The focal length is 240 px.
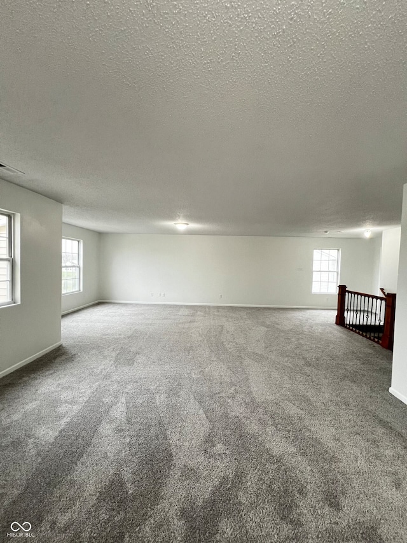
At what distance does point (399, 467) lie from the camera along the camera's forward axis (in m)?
1.75

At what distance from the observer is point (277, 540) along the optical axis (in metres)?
1.27

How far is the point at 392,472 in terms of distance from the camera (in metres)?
1.71

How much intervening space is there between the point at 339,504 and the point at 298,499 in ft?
0.80

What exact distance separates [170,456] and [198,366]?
1621 mm

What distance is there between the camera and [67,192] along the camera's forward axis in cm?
338

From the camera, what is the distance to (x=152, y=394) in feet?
8.71

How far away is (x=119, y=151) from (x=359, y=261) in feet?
28.5

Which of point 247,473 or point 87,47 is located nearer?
point 87,47

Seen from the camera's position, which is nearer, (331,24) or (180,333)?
(331,24)

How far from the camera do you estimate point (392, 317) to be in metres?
4.46

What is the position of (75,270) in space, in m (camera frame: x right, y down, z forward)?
(-3.82, -0.04, 7.18)

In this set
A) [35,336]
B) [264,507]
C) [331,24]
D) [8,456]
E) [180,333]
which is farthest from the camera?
[180,333]

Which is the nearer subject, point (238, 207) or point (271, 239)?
point (238, 207)

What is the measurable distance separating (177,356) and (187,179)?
2.62 m

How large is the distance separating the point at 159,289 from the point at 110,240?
2.42 meters

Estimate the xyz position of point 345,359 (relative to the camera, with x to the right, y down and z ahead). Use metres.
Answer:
(2.26, 1.39, 3.81)

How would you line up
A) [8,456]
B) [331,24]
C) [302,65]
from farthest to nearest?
[8,456], [302,65], [331,24]

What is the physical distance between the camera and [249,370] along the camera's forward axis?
10.9 feet

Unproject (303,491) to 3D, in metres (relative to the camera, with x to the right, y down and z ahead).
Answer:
(0.64, 1.41, 1.54)

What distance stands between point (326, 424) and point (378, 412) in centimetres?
66

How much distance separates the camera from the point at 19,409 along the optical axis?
2.35 m

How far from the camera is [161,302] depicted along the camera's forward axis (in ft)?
27.9
